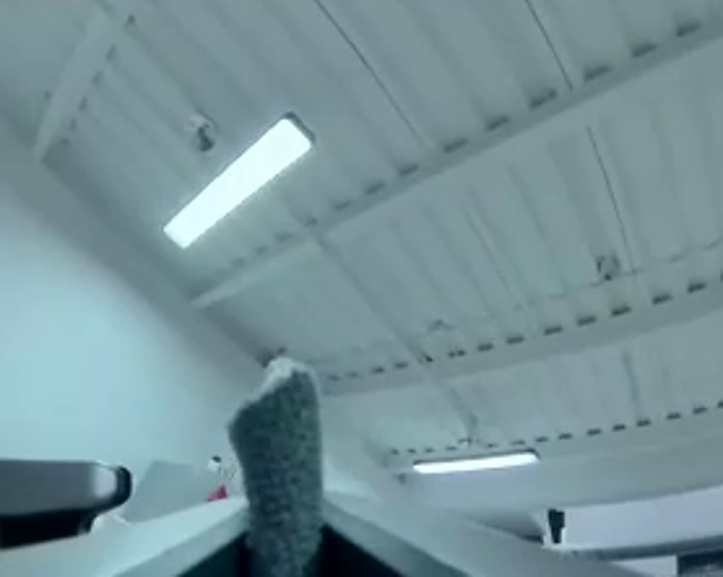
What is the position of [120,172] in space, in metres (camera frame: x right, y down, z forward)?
(-1.678, -0.838, 2.387)

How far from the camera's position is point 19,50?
5.700 ft

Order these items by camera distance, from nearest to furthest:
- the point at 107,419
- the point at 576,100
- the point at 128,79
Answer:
1. the point at 576,100
2. the point at 128,79
3. the point at 107,419

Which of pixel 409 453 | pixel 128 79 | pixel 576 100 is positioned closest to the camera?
pixel 576 100

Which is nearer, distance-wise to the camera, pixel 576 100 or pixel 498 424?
pixel 576 100

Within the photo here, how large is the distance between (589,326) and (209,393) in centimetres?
280.9

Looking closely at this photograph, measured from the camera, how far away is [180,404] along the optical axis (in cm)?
267.1

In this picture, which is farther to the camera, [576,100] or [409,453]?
[409,453]

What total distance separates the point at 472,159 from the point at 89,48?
2.183 m

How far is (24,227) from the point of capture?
2.082 meters

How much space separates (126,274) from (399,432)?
9.795 ft

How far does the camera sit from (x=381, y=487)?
403.1 centimetres

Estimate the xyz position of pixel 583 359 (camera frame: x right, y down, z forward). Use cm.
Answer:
(164.5, 51.5, 277.1)

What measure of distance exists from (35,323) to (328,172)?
2.107 m

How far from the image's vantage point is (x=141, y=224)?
270.5 centimetres

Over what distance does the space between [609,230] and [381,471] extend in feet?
10.828

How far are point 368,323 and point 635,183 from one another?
195.1 centimetres

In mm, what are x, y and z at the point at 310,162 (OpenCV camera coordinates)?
(-273, -712, 2140)

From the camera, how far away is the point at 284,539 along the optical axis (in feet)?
0.261

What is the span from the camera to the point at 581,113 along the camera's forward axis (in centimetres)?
156.1

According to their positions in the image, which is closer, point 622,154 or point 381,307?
point 622,154

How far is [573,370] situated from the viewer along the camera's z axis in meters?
2.860

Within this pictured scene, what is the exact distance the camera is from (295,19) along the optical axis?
1.608 m
